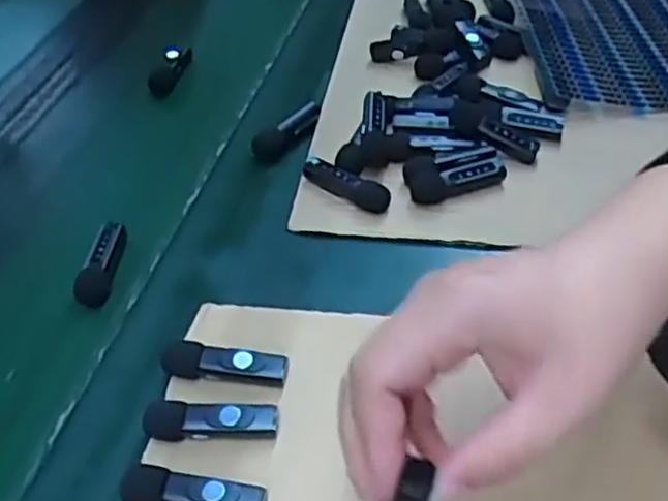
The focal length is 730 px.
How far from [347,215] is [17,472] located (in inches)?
9.38

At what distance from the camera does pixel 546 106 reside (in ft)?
1.74

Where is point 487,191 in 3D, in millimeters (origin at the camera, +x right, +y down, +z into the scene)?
(103, -39, 484)

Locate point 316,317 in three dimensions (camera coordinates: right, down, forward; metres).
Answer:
(-0.009, 0.037, 0.405)

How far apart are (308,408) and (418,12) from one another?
0.40 m

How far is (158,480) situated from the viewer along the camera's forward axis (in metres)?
0.33

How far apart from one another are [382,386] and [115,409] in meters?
0.19

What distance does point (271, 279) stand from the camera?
0.44 meters

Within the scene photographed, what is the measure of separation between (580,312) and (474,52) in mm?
372

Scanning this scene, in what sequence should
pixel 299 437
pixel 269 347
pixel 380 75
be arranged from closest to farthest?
pixel 299 437
pixel 269 347
pixel 380 75

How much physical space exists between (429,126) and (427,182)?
0.06 m

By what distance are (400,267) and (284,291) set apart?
7.1 centimetres

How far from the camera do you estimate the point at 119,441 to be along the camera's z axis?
356 mm

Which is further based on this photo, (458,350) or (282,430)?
(282,430)

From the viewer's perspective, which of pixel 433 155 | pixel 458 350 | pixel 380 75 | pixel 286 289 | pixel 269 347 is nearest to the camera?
pixel 458 350

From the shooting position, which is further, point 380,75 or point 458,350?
point 380,75

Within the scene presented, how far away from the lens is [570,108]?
524 millimetres

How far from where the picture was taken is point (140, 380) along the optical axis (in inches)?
14.91

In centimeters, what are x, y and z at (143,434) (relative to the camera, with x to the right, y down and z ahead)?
(-9.1, 8.8, 35.2)

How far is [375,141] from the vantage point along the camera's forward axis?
19.43 inches

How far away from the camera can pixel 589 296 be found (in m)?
0.25

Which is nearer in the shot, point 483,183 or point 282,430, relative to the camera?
point 282,430

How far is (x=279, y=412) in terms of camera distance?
1.181 feet
